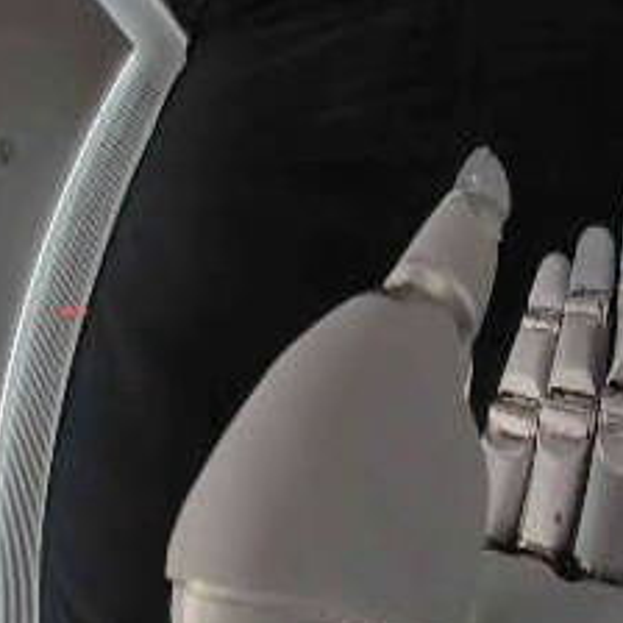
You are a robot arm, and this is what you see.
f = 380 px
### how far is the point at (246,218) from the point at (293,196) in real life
12.9cm

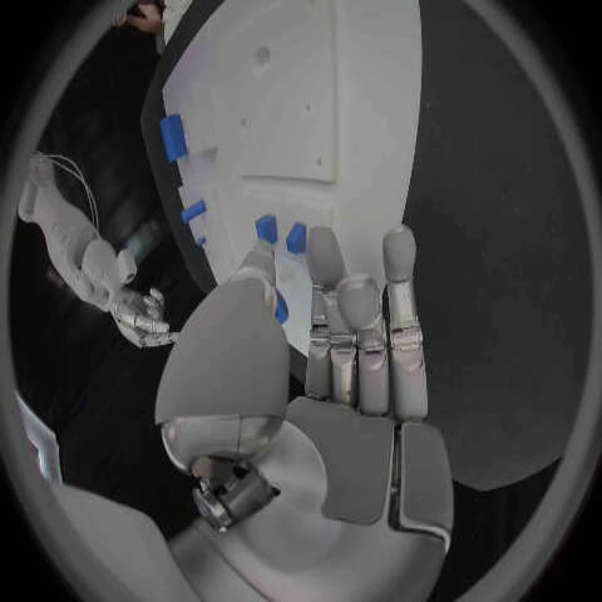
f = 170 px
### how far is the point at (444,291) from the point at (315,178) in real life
12.7cm

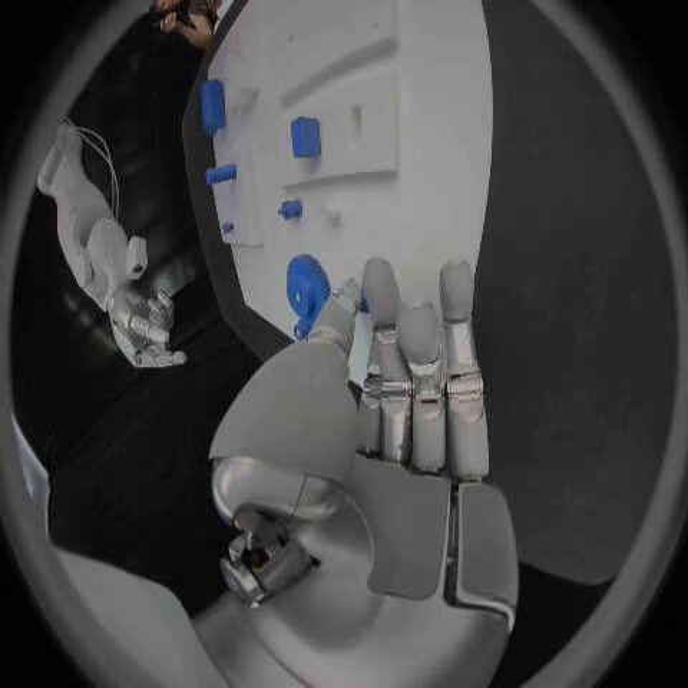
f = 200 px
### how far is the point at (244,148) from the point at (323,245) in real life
14.6cm

